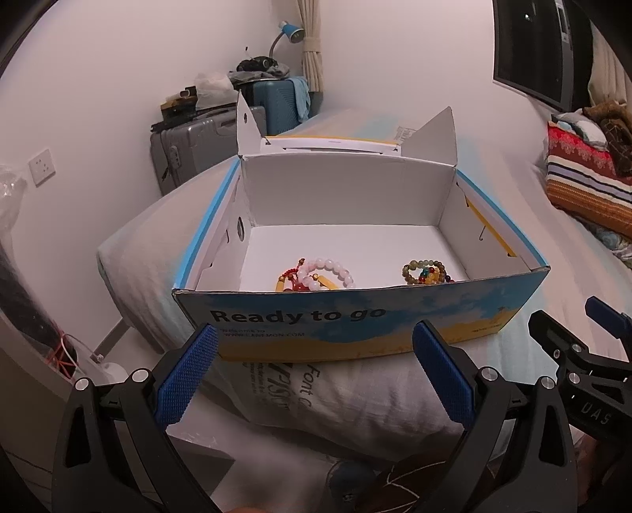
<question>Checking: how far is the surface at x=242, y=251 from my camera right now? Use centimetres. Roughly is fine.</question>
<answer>Roughly 32 centimetres from the viewpoint.</answer>
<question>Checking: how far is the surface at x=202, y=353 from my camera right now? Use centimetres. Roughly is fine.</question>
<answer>Roughly 9 centimetres from the viewpoint.</answer>
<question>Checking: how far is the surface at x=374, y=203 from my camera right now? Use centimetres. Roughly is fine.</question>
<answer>Roughly 37 centimetres from the viewpoint.</answer>
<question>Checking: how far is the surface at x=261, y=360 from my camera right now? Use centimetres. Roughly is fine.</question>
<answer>Roughly 22 centimetres from the viewpoint.</answer>
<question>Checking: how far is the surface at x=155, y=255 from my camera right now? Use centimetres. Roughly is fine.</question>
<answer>Roughly 34 centimetres from the viewpoint.</answer>
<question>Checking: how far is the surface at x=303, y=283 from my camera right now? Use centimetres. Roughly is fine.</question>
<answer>Roughly 29 centimetres from the viewpoint.</answer>
